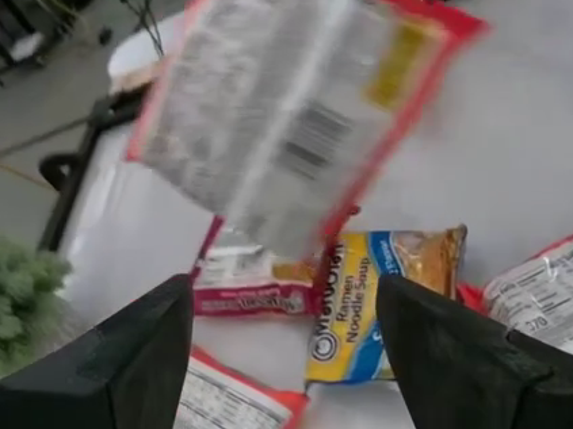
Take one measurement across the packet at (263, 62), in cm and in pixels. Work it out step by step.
Actual size ≈ 10.0 cm
Edges: (190, 13), (392, 149)
Size in pixels = √((392 - 190)² + (149 - 13)²) = 244 px
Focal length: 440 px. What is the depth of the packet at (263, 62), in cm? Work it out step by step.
Distance = focal length · actual size / size in pixels = 440 · 10.0 / 244 = 18.0 cm
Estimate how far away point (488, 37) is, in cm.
46.8
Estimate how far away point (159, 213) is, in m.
0.518
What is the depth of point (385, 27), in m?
0.157
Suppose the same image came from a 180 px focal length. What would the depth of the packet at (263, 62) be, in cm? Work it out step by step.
Distance = focal length · actual size / size in pixels = 180 · 10.0 / 244 = 7.4 cm
